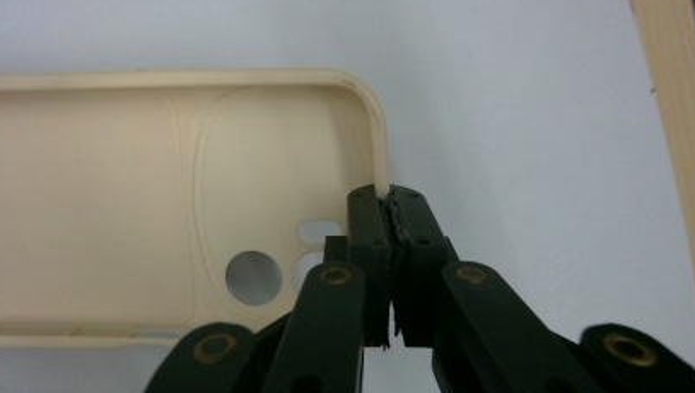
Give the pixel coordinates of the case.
<118, 176>

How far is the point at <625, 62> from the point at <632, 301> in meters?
I'd say 0.145 m.

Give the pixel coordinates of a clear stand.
I can't answer that: there isn't a clear stand in the photo.

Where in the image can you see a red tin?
No red tin in view, so I can't say.

